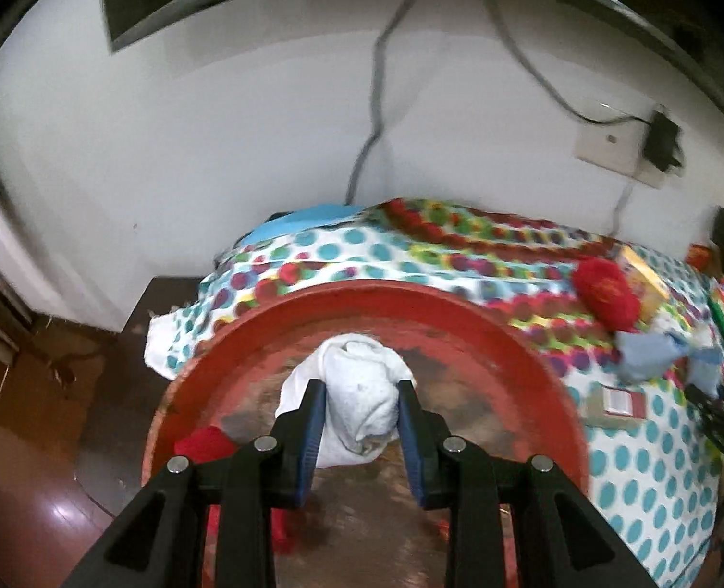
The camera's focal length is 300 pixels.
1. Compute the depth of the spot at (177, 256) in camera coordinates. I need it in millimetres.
I'd say 513 millimetres.
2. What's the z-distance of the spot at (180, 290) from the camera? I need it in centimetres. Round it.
Its depth is about 52 centimetres.
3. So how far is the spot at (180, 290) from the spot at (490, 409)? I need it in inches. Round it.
About 23 inches, straight-line.
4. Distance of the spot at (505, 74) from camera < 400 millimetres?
Yes
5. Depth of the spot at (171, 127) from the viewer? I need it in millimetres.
Estimated at 305 millimetres.
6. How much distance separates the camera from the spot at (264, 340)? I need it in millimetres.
Its depth is about 252 millimetres.
